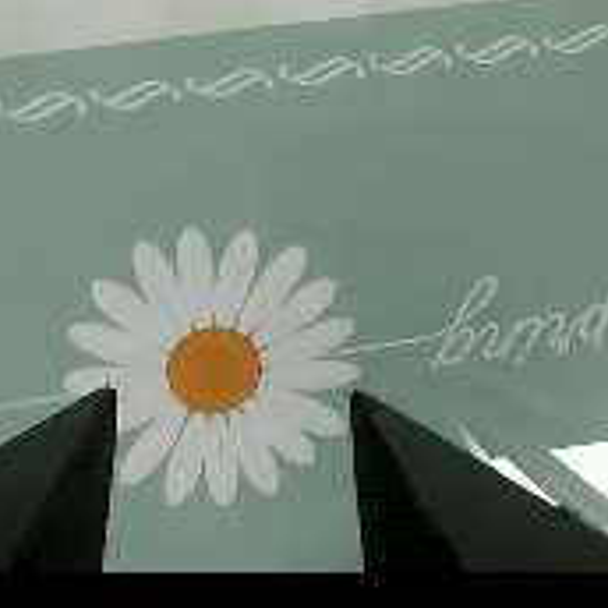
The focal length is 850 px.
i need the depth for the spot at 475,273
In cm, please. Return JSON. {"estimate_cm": 36.7}
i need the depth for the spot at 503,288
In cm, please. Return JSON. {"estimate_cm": 37.2}
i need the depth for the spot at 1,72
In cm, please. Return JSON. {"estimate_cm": 29.6}
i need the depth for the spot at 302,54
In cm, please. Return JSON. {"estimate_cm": 32.1}
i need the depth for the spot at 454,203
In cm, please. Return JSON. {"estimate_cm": 35.5}
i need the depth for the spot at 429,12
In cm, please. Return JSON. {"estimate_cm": 32.8}
